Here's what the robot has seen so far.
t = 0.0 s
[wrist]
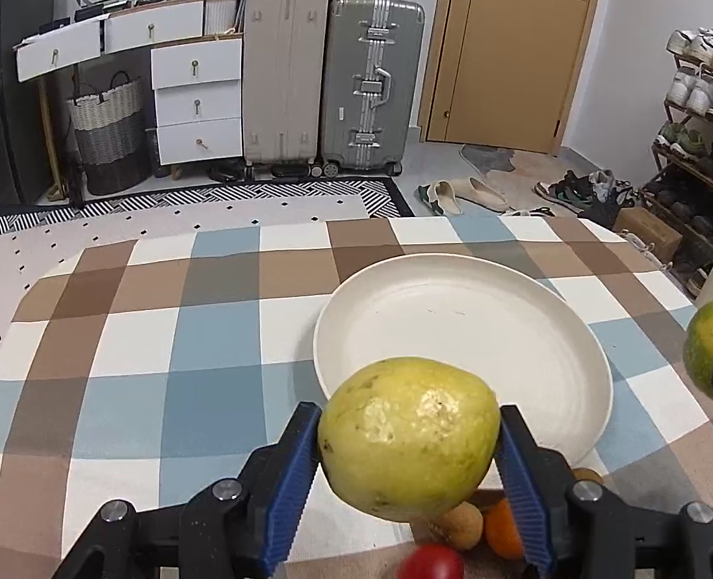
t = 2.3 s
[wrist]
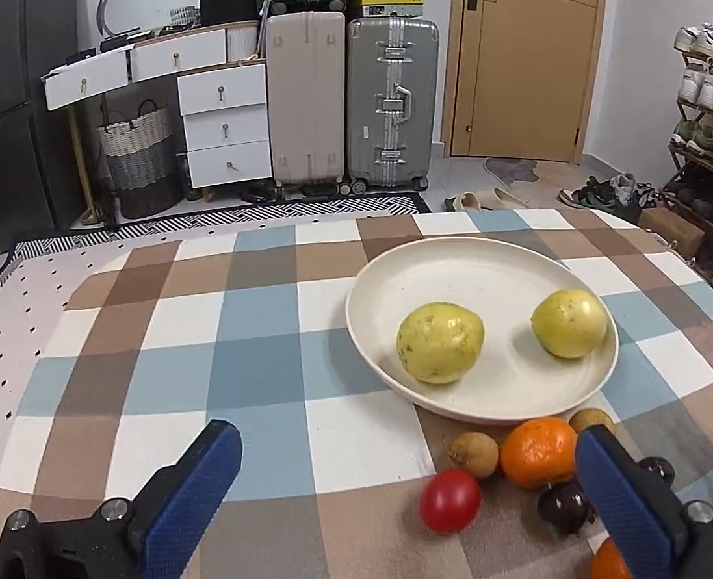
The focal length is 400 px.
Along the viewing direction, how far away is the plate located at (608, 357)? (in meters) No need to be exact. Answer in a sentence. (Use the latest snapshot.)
The camera is 0.2 m from the plate located at (608, 357).
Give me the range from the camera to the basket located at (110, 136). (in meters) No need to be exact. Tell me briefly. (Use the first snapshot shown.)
1.3 m or so.
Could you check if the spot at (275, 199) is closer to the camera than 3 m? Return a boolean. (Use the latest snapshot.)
true
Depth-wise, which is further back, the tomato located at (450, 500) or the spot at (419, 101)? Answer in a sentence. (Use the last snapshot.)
That would be the spot at (419, 101).
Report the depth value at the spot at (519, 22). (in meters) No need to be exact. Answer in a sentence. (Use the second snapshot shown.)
It's roughly 1.6 m from the lens.
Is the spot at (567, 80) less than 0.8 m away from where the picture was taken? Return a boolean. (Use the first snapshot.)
false
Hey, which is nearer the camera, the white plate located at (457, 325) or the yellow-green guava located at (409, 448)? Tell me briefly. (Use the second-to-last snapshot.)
The yellow-green guava, I think.
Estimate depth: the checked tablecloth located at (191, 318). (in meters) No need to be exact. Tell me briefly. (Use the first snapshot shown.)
Looks like 0.3 m.
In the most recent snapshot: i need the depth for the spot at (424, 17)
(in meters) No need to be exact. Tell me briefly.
Around 1.6 m.
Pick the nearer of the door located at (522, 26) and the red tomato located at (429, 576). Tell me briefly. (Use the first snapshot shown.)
The red tomato, it seems.
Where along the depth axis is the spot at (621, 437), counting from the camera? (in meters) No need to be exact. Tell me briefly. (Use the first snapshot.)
Estimated at 0.2 m.
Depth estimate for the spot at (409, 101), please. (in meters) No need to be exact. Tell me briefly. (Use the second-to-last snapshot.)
Roughly 1.4 m from the viewpoint.
